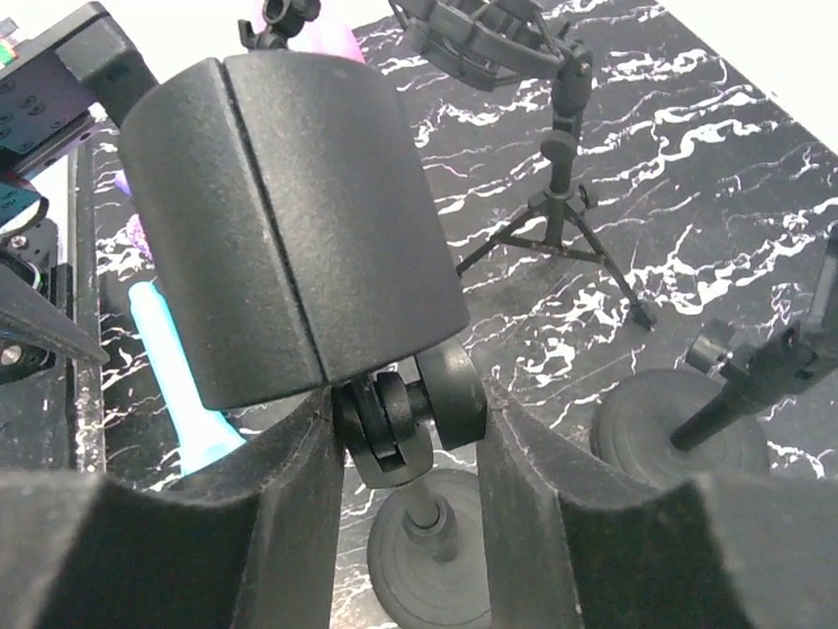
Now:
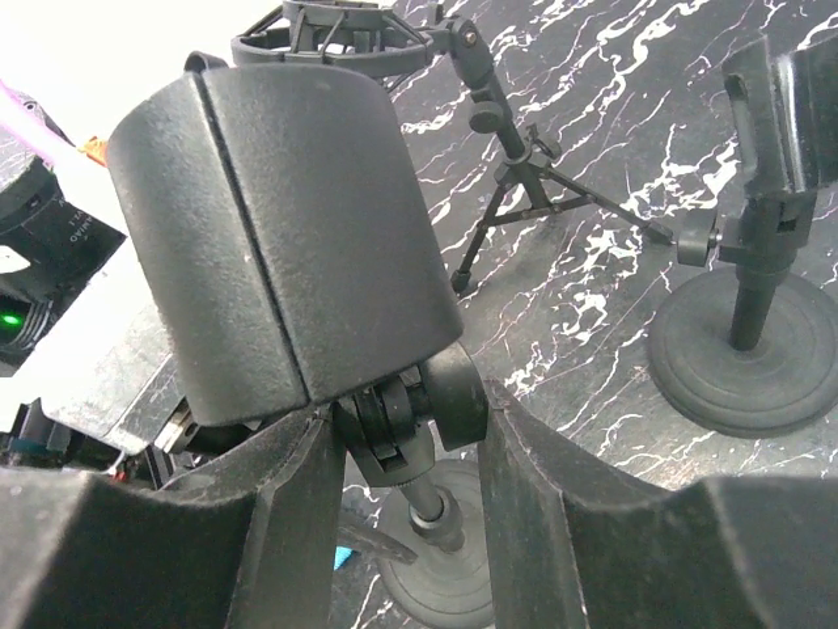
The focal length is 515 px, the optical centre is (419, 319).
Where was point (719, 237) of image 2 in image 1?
[730, 355]
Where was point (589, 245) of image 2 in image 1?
[579, 299]
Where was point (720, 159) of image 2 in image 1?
[718, 274]
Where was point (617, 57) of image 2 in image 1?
[666, 140]
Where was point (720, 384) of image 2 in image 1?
[649, 471]
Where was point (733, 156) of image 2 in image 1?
[730, 277]
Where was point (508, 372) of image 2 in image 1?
hidden
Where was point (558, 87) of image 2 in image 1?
[604, 141]
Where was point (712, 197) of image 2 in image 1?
[699, 304]
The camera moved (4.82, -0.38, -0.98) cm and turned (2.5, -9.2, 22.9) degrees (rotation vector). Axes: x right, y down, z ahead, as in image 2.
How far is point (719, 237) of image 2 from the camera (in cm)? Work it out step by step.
Match in image 1: (730, 355)
Lens distortion: small
With the camera's turn undone = (730, 355) rotated by (-2.5, 9.2, -22.9) degrees = (846, 226)
Disparity in x = 846 - 719 = 127 px
Pixels from centre = 846 - 419 = 427 px
Depth = (focal length · move right - pixels from centre · move ahead) / disparity = (515 · 4.82 - 427 · (-0.98)) / 127 = (2482.3 - (-418.46)) / 127 = 2900.76 / 127 = 22.8 cm
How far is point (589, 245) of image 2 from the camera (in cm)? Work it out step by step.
Match in image 1: (579, 299)
Lens distortion: small
With the camera's turn undone = (579, 299) rotated by (-2.5, 9.2, -22.9) degrees = (655, 239)
Disparity in x = 655 - 589 = 66 px
Pixels from centre = 655 - 419 = 236 px
Depth = (focal length · move right - pixels from centre · move ahead) / disparity = (515 · 4.82 - 236 · (-0.98)) / 66 = (2482.3 - (-231.28)) / 66 = 2713.58 / 66 = 41.1 cm
